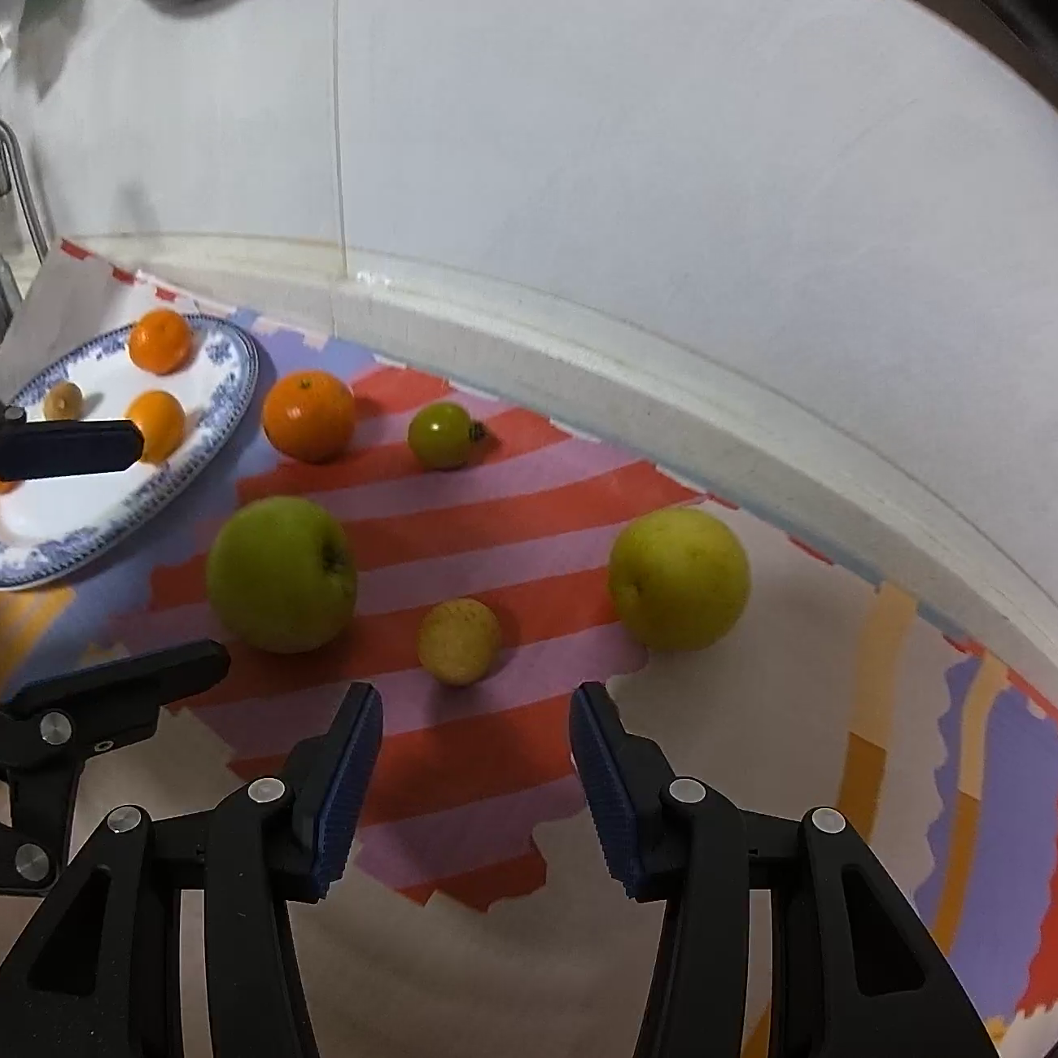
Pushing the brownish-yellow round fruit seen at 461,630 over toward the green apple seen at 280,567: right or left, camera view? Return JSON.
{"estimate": "left"}
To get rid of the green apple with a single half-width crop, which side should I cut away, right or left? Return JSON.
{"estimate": "left"}
